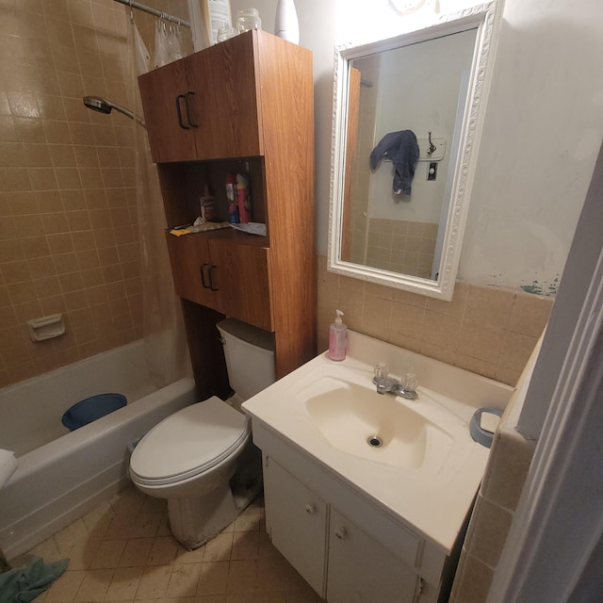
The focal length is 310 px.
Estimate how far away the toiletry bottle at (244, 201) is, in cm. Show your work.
Edges: (240, 174), (246, 223)
True size ≈ 20.3 cm
Size in pixels = √((246 − 240)² + (223 − 174)²) = 49 px
Depth = focal length × true size ÷ size in pixels = 310 × 20.3 ÷ 49 = 128.4 cm
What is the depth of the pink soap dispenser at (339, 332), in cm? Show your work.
Edges: (339, 309), (337, 361)
True size ≈ 19.3 cm
Size in pixels = √((339 − 337)² + (361 − 309)²) = 52 px
Depth = focal length × true size ÷ size in pixels = 310 × 19.3 ÷ 52 = 115.1 cm
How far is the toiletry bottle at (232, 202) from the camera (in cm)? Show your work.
Edges: (229, 174), (234, 224)
True size ≈ 20.8 cm
Size in pixels = √((234 − 229)² + (224 − 174)²) = 50 px
Depth = focal length × true size ÷ size in pixels = 310 × 20.8 ÷ 50 = 129.0 cm
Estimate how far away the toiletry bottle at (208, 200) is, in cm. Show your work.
Edges: (205, 184), (208, 221)
True size ≈ 16.9 cm
Size in pixels = √((208 − 205)² + (221 − 184)²) = 37 px
Depth = focal length × true size ÷ size in pixels = 310 × 16.9 ÷ 37 = 141.6 cm
